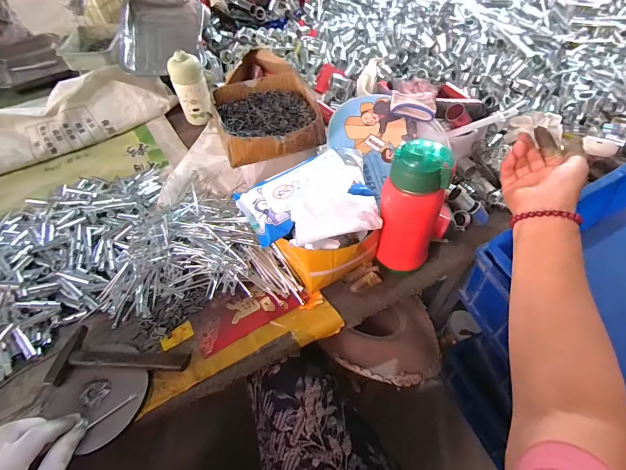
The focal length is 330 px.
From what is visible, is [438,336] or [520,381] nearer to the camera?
[520,381]

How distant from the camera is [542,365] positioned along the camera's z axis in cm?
31.3

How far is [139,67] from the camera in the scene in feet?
2.46

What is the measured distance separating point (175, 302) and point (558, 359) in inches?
18.74

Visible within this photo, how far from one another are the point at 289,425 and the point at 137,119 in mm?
709

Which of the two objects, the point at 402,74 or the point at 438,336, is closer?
the point at 402,74

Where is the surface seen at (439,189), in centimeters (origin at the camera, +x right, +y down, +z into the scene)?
(15.2, -5.4, 40.1)

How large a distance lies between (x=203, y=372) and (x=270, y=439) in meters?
0.17

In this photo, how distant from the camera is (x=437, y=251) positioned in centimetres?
53.8

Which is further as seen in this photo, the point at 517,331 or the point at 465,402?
the point at 465,402

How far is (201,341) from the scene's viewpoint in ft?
1.51

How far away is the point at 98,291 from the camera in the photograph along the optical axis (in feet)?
1.68

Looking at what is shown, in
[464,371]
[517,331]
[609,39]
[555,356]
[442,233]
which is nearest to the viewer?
[555,356]

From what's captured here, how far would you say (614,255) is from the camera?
1.783 feet

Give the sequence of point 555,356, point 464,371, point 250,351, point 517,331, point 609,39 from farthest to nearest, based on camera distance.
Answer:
point 609,39
point 464,371
point 250,351
point 517,331
point 555,356

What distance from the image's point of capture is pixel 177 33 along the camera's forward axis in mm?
824

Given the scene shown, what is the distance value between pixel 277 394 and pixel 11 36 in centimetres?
147.6

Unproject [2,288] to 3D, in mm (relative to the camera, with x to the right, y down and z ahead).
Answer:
(-441, 77, 473)

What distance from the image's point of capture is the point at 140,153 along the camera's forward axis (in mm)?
714

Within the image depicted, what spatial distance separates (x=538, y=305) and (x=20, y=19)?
1.74 meters

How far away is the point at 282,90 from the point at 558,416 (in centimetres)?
60.2

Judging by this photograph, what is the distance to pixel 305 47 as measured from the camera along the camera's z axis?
2.820 feet

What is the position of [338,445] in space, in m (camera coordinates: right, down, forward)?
(0.039, 0.311, 0.492)
